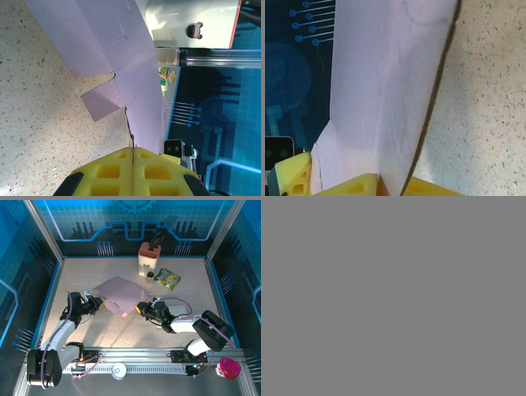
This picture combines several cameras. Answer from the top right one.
depth of the spot at pixel <444, 169>
Report lengths in cm.
33.8
Say the depth of the spot at pixel <313, 165>. Report lengths in cm.
25.3
Say whether the spot at pixel <505, 37> sits closer to the lens than the spot at pixel <486, 69> does. Write 1 for yes and 0 for no.
1
